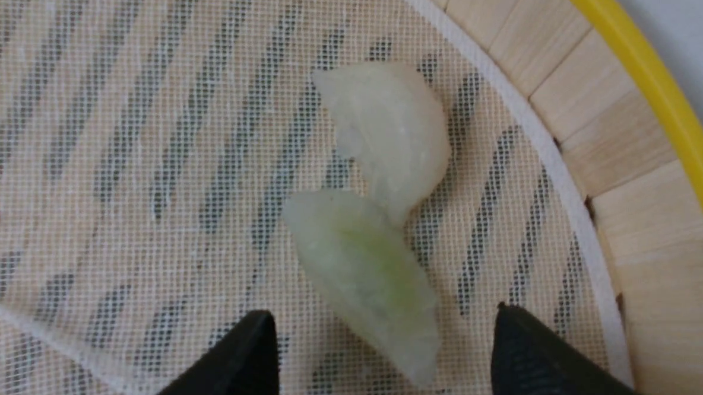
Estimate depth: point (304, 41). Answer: 14.7 cm
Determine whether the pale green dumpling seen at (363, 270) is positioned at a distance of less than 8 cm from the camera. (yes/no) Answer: No
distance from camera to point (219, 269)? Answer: 13.4 cm
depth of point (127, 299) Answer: 13.2 cm
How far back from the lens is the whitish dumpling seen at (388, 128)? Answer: 14.2 cm
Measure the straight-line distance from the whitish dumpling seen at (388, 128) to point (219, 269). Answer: 5.6 cm
